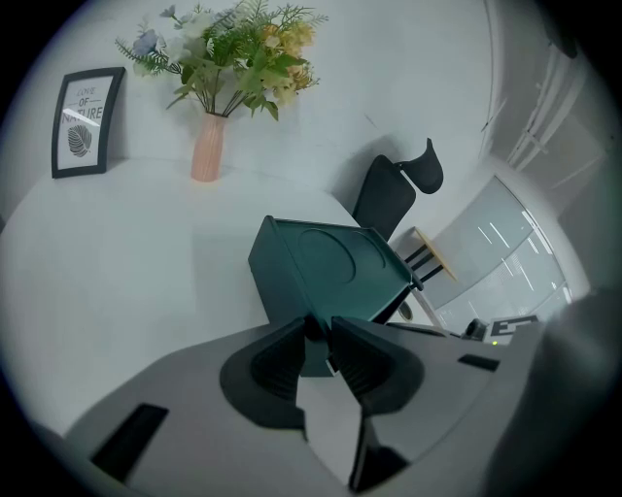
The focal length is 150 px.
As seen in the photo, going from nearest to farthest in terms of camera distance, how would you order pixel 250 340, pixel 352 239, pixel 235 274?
pixel 250 340 < pixel 235 274 < pixel 352 239

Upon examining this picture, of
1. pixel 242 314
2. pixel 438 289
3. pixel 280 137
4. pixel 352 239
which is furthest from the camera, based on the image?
pixel 438 289

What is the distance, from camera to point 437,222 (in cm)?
195.9

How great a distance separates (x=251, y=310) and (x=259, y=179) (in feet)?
1.106

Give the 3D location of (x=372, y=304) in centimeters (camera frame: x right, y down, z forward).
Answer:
(6.9, 6.5, 15.5)

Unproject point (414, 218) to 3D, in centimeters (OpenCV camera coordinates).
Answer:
(121.9, -34.9, 152.8)

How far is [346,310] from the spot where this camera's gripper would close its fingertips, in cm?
3.9

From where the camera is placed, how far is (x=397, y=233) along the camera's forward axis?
162.7cm

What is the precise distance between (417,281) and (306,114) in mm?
963

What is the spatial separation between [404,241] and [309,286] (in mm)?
2550

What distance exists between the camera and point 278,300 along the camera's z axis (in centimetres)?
14.1

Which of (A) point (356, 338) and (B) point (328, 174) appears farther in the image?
(B) point (328, 174)

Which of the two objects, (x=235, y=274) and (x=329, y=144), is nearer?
(x=235, y=274)

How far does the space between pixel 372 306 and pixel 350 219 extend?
39.6cm

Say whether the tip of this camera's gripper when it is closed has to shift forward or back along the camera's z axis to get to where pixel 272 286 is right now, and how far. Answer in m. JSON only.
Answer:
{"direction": "forward", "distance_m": 0.036}

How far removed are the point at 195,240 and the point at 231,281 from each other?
76 millimetres

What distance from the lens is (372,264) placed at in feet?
0.711

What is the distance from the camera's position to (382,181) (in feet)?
1.761

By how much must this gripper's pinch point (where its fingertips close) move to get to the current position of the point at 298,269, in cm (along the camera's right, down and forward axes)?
(-2.1, -3.3, 2.9)

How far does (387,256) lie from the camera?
269 mm

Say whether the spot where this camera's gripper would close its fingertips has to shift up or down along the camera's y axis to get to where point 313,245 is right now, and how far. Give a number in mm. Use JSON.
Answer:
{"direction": "up", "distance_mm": 57}

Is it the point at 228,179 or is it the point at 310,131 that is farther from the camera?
the point at 310,131

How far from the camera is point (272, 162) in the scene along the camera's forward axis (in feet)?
1.232

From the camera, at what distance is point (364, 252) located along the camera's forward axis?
0.229 m

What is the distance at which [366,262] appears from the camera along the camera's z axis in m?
0.211

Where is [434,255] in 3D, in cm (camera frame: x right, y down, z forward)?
(139.7, 8.7, 138.7)
